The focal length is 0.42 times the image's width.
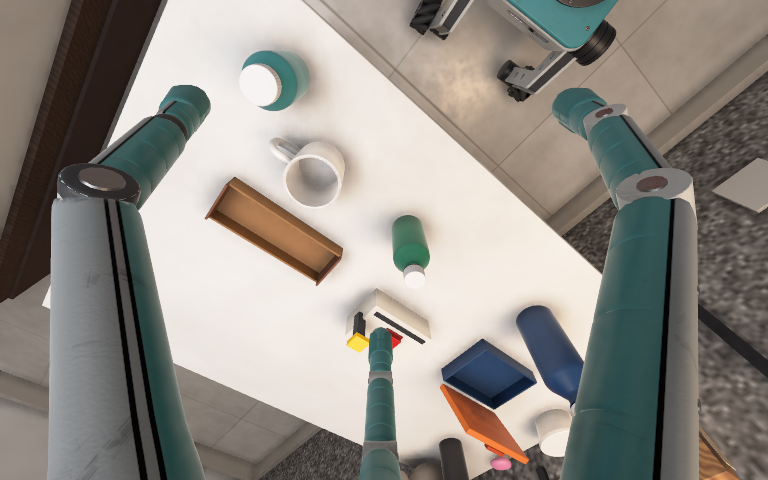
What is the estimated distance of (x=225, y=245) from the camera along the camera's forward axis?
1.840 feet

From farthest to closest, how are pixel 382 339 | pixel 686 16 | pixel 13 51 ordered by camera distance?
pixel 686 16 > pixel 13 51 > pixel 382 339

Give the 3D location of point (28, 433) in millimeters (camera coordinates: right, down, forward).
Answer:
(-1815, 988, 1715)

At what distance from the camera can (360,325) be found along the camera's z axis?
1.843 feet

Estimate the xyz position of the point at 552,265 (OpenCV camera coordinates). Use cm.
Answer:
(29.4, 4.5, 58.7)

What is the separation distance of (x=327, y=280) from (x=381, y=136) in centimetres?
27.0

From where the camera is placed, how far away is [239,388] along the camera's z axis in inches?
29.42

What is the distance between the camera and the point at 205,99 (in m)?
0.145

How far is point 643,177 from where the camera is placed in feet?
0.267

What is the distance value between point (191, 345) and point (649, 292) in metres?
0.784

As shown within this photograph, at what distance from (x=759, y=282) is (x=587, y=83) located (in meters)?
0.723

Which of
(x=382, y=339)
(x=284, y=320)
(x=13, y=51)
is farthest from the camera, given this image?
(x=13, y=51)

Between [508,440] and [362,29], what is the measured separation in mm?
1132

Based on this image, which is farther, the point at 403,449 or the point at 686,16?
the point at 686,16

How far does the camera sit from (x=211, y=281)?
1.962 ft

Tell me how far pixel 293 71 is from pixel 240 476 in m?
2.601

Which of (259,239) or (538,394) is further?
(538,394)

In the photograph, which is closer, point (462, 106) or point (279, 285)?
point (279, 285)

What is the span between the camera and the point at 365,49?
104.6cm

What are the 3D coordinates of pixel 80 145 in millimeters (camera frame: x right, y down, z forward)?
(-966, -301, 1069)

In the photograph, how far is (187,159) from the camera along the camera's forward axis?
48.7 centimetres

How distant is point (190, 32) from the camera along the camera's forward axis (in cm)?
40.9

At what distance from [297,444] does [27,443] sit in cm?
132.8
